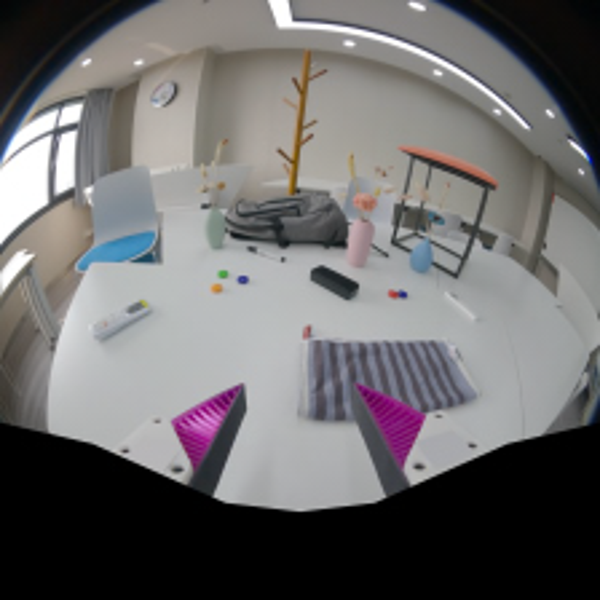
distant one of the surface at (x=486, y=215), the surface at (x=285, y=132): surface at (x=486, y=215)
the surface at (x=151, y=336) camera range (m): 0.41
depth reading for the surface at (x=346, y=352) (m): 0.43
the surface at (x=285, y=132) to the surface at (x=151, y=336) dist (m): 2.72
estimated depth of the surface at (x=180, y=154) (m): 2.03
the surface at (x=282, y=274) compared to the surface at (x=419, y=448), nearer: surface at (x=419, y=448)
